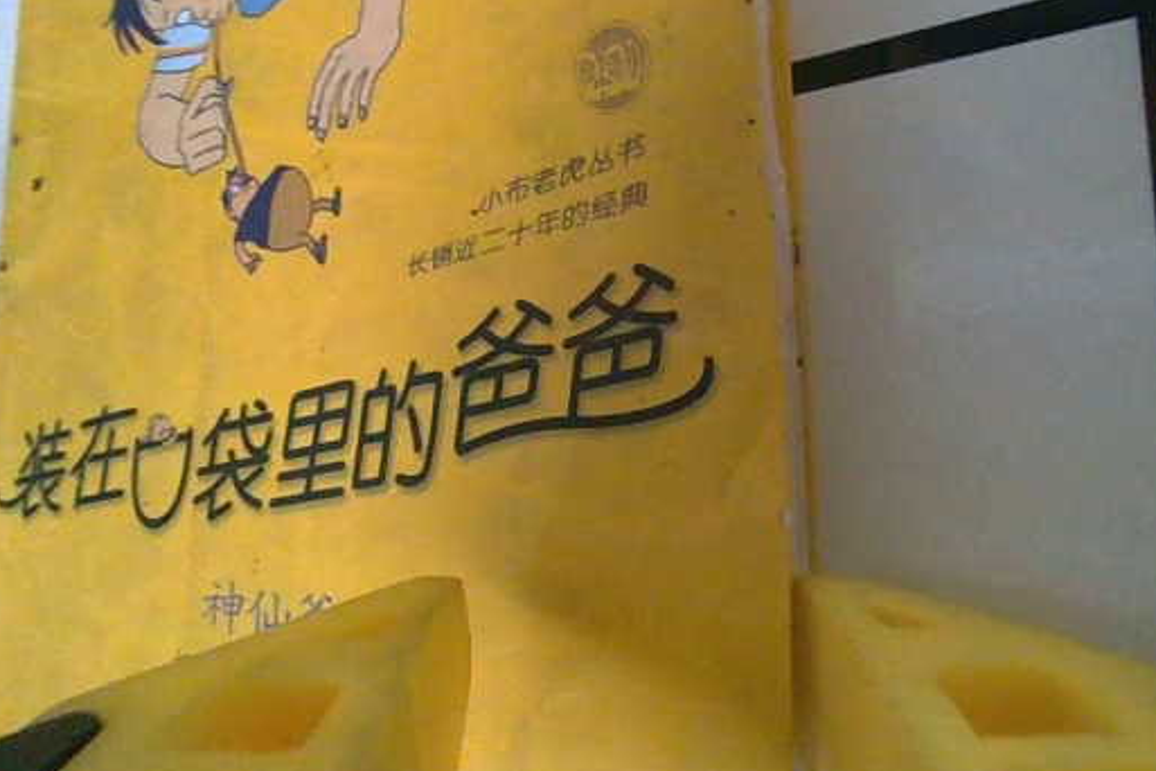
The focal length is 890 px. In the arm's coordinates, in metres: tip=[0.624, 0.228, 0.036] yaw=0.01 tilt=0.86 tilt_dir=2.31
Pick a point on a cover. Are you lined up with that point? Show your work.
Cover: pixel (454, 192)
Spot straight below the gripper: (632, 620)
Gap right in the picture ≈ -0.022 m
Gap up in the picture ≈ 0.048 m
Picture right, in the arm's axes = (cos(yaw), sin(yaw)) = (cos(0.01), sin(0.01)) = (1.000, 0.010)
Picture up, in the arm's axes = (-sin(yaw), cos(yaw)) = (-0.010, 1.000)
Move = gap right * picture right + gap up * picture up = -0.022 * (1.000, 0.010) + 0.048 * (-0.010, 1.000) = (-0.022, 0.048) m
New position = tip + move = (0.624, 0.228) + (-0.022, 0.048) = (0.602, 0.276) m
Distance to move = sqrt((-0.022)^2 + 0.048^2) = 0.053 m
Lined up (within 0.02 m)? 0.053 >= 0.02, so no
